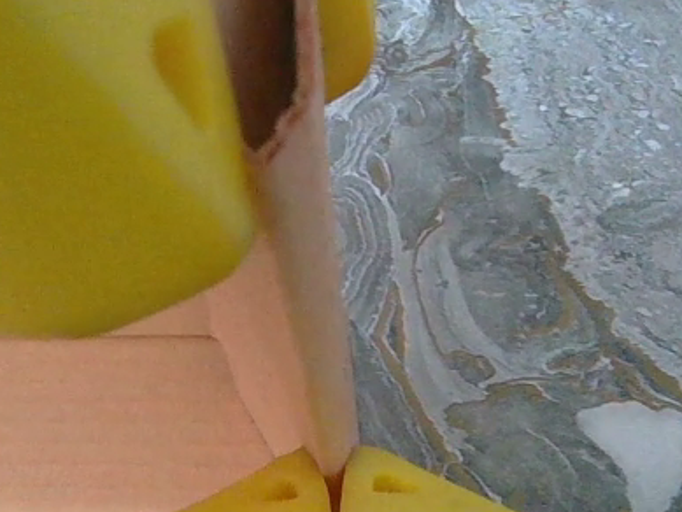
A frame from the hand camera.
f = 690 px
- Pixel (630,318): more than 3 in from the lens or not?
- yes
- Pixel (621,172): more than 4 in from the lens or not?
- yes
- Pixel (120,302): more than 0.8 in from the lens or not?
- yes
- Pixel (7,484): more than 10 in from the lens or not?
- no
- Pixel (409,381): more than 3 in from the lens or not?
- yes
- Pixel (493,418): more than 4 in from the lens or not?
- yes
